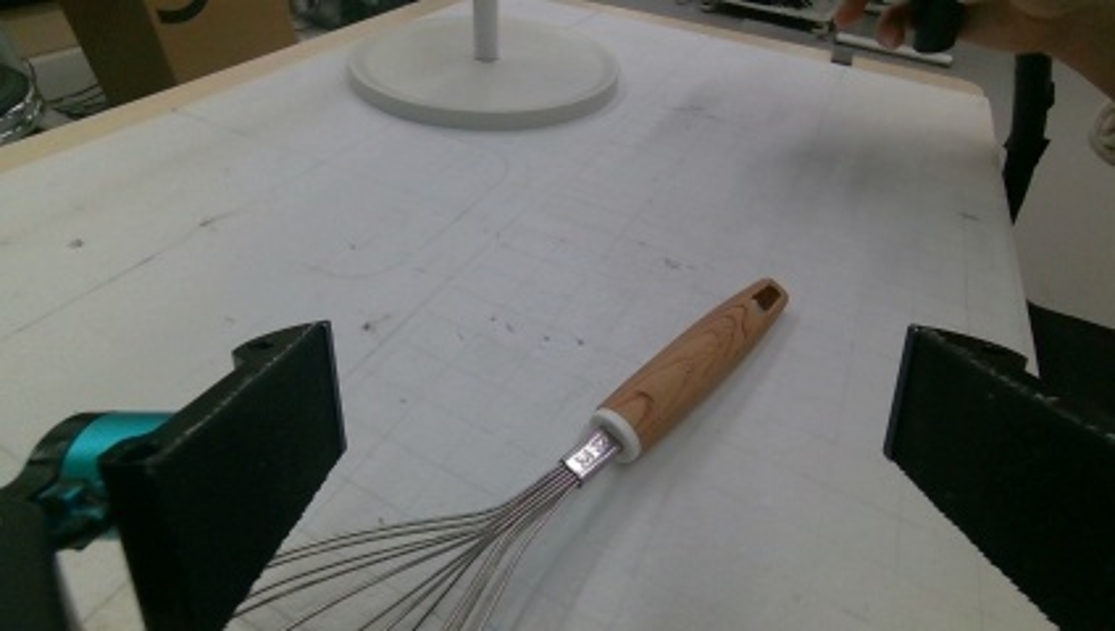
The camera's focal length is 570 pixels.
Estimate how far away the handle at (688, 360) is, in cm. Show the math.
Real span ≈ 2.3 cm
Endpoints: (672, 342), (714, 390)
Span in the image = √((714 - 672)² + (390 - 342)²) = 64 px
Distance = focal length · real span / span in the image = 570 · 2.3 / 64 = 20.5 cm
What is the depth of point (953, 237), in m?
0.328
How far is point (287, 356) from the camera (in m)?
0.077
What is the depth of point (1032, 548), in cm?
6.7
